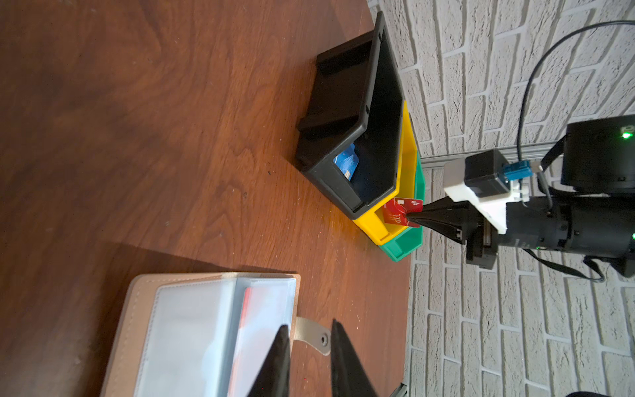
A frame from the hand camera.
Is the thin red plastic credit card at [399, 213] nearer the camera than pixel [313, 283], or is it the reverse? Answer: pixel [313, 283]
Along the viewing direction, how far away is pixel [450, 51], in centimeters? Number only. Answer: 51.4
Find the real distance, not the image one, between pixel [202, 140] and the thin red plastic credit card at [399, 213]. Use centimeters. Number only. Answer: 30.5
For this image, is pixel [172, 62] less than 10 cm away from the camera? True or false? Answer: False.
